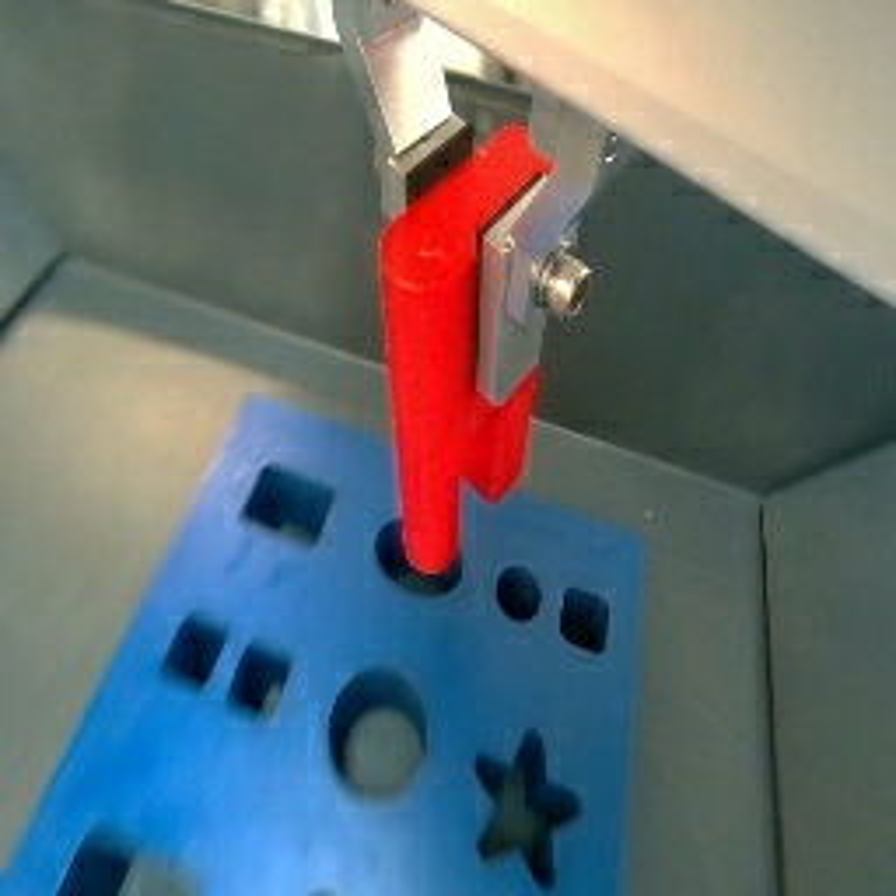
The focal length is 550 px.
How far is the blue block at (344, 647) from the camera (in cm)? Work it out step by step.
Physical size ≈ 23.7 cm
Endpoints: (120, 647), (635, 647)
Apparent size = 635 - 120 = 515 px
Depth = focal length * physical size / apparent size = 550 * 23.7 / 515 = 25.3 cm
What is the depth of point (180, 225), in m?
0.38
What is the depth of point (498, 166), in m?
0.13
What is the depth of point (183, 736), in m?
0.23
